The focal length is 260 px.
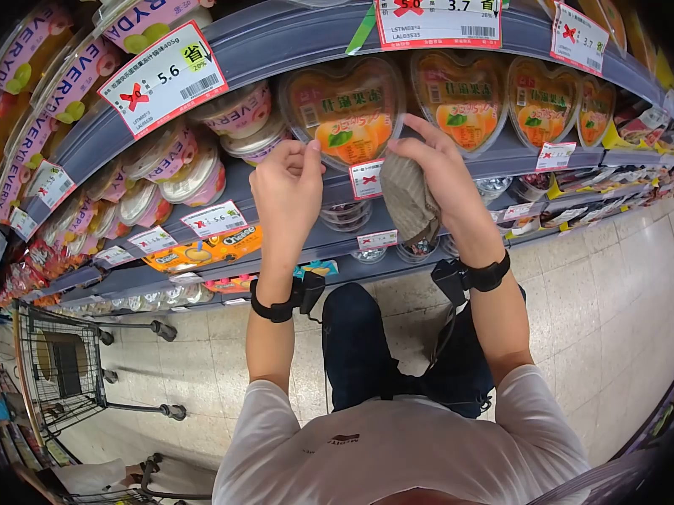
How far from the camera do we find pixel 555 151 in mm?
301

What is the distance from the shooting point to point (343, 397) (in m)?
0.591

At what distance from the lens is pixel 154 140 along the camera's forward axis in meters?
0.232

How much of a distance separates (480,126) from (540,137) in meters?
0.125

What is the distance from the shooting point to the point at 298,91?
26.7cm

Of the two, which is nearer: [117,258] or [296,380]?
[117,258]

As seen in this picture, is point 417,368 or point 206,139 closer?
point 206,139

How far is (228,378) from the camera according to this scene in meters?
0.995

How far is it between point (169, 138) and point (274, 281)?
0.715 feet

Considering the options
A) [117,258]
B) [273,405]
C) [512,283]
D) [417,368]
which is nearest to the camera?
[512,283]

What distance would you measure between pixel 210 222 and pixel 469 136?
416mm

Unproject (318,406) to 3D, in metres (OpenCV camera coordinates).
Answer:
(-0.073, 0.628, 0.919)

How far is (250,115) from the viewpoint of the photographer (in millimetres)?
255

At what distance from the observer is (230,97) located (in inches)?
8.83

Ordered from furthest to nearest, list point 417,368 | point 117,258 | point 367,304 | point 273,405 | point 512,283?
point 417,368
point 367,304
point 117,258
point 273,405
point 512,283

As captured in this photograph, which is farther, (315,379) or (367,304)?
(315,379)

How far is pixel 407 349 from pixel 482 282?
0.721 m

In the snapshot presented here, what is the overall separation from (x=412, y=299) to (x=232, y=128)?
2.921 ft

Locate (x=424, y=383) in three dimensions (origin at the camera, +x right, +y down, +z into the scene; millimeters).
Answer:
(231, 342, 587)

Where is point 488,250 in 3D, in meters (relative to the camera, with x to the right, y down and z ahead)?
(0.178, -0.002, 0.266)

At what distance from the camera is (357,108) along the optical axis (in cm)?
29.6

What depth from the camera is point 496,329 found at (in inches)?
12.10

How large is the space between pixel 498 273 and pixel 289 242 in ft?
0.845
